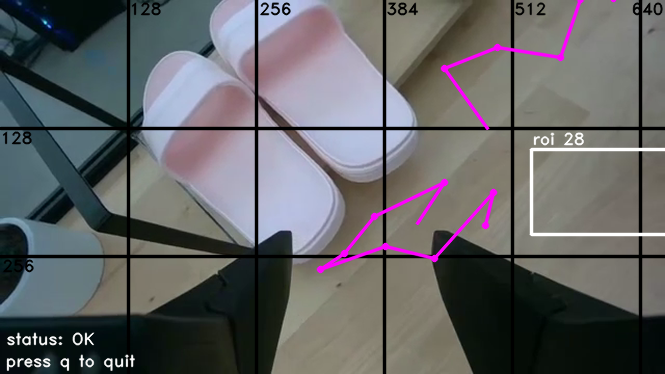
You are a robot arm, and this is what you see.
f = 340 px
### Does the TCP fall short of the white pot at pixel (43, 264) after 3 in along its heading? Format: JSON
{"value": true}

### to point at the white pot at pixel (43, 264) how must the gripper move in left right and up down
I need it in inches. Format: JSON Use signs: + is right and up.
{"right_in": -11.3, "up_in": -4.6}

